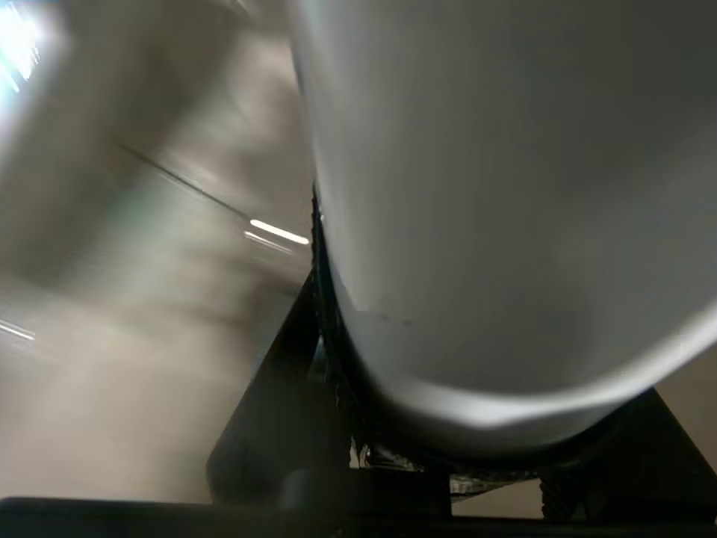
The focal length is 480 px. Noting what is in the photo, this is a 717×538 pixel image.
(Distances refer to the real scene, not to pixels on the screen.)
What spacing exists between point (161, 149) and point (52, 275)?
165mm

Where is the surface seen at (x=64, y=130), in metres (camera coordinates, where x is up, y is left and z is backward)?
(0.133, 0.282, -0.483)

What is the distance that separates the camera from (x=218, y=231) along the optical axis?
53.9 centimetres

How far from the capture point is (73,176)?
1.649 feet

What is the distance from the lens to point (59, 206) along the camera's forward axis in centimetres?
49.8

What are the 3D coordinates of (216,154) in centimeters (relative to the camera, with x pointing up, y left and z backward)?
(12.4, 15.3, -53.5)

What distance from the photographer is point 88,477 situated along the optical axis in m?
0.554

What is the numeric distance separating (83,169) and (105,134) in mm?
42

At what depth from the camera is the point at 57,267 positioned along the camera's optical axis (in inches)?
18.79

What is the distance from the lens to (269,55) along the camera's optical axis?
0.522 metres

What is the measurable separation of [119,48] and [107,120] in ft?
0.234

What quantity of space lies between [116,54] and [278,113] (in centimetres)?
16.2

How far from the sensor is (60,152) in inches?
19.14

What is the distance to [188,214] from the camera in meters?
0.534
